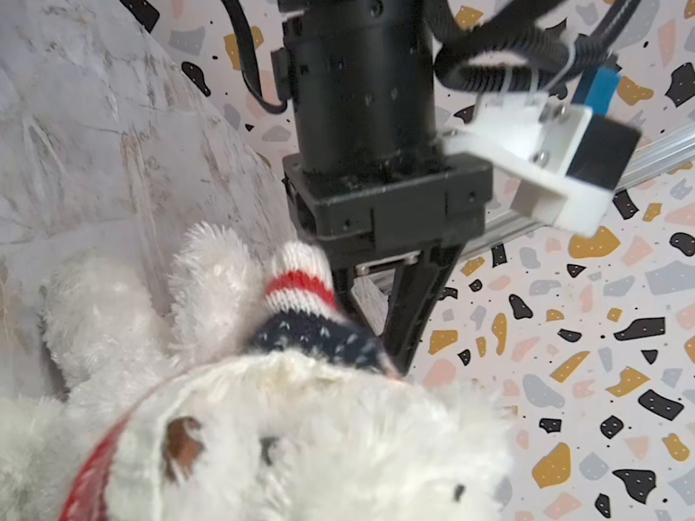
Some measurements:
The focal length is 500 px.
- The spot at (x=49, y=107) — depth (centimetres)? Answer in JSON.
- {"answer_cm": 36.8}
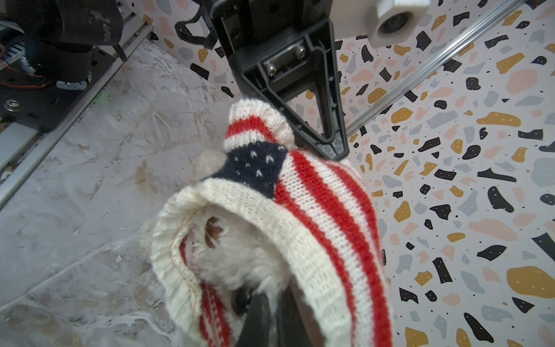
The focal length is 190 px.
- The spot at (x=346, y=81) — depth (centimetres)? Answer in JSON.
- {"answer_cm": 69.2}
